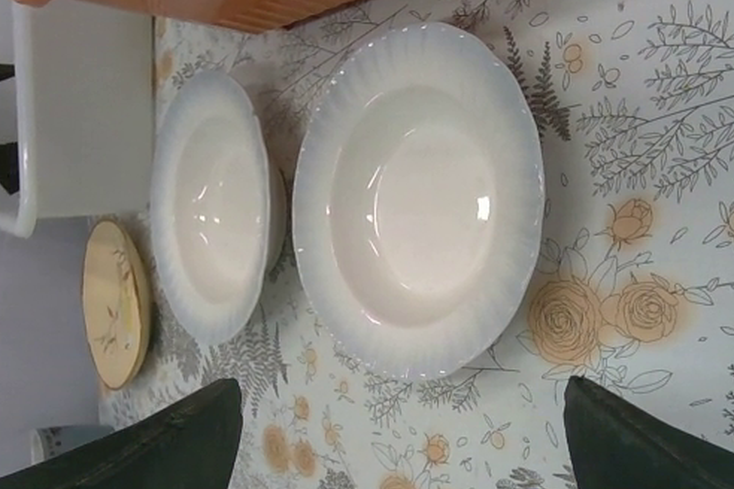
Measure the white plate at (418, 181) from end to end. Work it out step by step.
Physical size ≈ 17.5 cm
Opposite edges: (418, 26), (418, 377)
Size in pixels = 377 − 26 = 351 px
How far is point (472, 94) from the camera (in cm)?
27.1
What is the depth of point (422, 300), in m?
0.327
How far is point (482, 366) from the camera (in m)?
0.318
